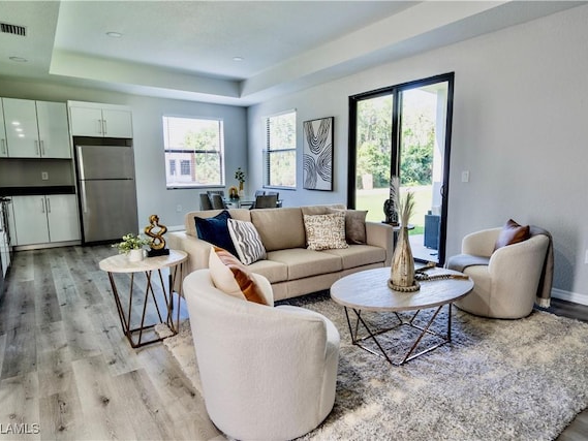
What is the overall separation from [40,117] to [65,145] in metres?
0.49

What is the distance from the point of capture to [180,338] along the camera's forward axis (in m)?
2.61

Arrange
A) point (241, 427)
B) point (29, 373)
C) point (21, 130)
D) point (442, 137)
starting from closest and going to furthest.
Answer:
point (241, 427), point (29, 373), point (442, 137), point (21, 130)

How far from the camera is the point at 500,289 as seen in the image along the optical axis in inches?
109

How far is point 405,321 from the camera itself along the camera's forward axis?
278 centimetres

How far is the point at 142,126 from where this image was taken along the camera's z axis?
6702mm

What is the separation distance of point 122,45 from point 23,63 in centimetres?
123

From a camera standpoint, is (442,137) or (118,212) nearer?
(442,137)

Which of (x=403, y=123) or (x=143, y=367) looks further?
(x=403, y=123)

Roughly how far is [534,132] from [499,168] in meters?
0.45

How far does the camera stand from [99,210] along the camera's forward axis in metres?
5.86

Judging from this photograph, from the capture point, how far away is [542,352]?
230 centimetres

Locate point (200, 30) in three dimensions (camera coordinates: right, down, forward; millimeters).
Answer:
(-1103, -2257, 4269)

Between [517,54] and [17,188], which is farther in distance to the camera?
[17,188]

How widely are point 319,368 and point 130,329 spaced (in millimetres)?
1818

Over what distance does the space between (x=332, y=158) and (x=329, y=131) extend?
16.7 inches

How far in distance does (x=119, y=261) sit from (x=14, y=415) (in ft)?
3.27

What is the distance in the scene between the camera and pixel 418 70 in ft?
14.2

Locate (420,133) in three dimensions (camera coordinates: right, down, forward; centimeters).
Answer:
(160, -110, 453)

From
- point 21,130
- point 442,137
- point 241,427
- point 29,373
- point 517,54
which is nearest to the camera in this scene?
point 241,427

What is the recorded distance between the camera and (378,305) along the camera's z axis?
204 centimetres

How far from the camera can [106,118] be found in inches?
233

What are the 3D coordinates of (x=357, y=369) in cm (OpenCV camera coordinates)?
(38, 89, 214)
